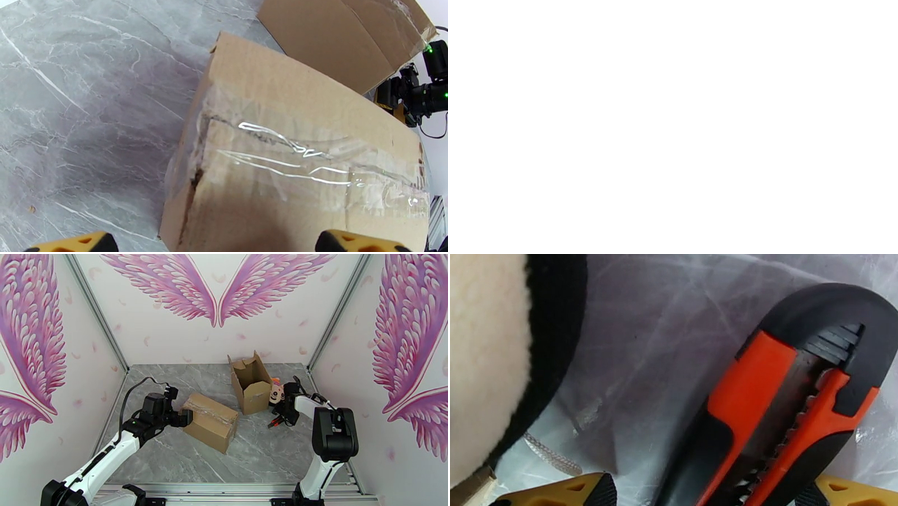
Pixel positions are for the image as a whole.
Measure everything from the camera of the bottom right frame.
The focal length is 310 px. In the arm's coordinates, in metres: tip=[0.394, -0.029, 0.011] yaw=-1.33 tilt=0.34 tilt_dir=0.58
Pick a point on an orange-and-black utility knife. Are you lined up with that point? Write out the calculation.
Orange-and-black utility knife: pixel (784, 405)
Spot straight below the gripper: (711, 488)
Error right in the image ≈ 0.021 m
Error up in the image ≈ 0.031 m
Image right, in the arm's axes = (cos(yaw), sin(yaw)) = (cos(-1.33), sin(-1.33)) = (0.238, -0.971)
Image up, in the arm's axes = (-sin(yaw), cos(yaw)) = (0.971, 0.238)
Move = error right × image right + error up × image up = 0.021 × (0.238, -0.971) + 0.031 × (0.971, 0.238) = (0.035, -0.013) m
Goal = tip + move = (0.394, -0.029) + (0.035, -0.013) = (0.429, -0.042) m
Distance to move = √(0.035² + (-0.013)²) = 0.037 m
Lined up (within 0.02 m)? 0.037 ≥ 0.02, so no
